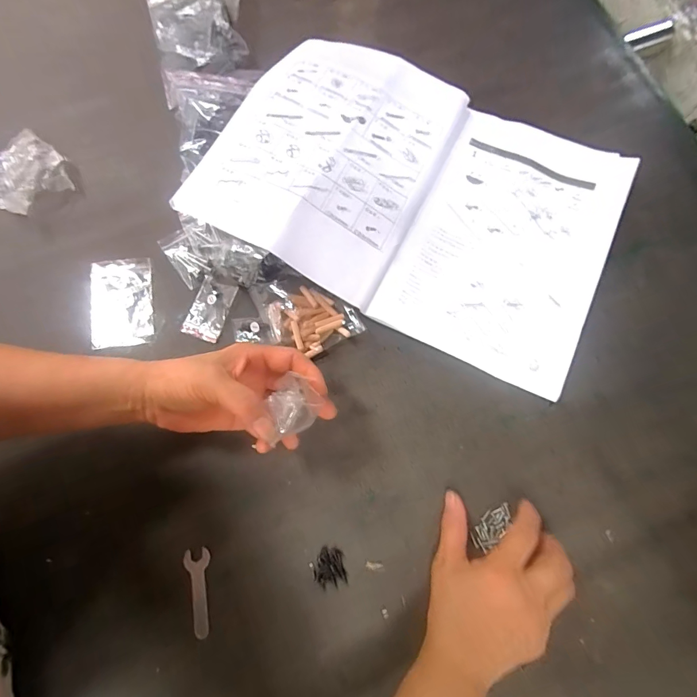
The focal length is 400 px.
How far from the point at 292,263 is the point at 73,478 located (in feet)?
0.903

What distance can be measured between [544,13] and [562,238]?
0.320 meters

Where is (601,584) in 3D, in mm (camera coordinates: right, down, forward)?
(217, 203, 345)

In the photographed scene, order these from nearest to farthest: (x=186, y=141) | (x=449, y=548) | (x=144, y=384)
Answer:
(x=144, y=384), (x=449, y=548), (x=186, y=141)

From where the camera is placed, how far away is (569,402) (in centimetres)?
38.7

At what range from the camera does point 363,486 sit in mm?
365

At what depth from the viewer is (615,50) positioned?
1.638ft

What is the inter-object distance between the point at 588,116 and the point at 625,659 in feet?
1.807

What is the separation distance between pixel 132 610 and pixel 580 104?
0.697 metres

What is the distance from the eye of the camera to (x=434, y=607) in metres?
0.308

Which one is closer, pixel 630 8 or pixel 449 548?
pixel 449 548

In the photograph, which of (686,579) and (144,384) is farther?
(686,579)

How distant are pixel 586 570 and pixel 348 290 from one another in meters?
0.324

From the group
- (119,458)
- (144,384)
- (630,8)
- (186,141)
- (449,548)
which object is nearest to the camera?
(144,384)

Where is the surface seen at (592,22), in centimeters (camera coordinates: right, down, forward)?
(31.2, -41.6, 51.3)

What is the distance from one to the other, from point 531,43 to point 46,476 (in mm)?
711

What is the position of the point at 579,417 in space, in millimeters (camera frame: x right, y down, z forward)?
(220, 66, 383)

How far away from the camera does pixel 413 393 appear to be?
386 millimetres

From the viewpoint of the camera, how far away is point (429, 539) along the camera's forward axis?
13.98 inches

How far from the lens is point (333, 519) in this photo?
0.358 metres

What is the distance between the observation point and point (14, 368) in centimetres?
27.6

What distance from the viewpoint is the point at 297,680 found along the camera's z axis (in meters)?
0.325

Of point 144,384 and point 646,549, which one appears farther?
point 646,549
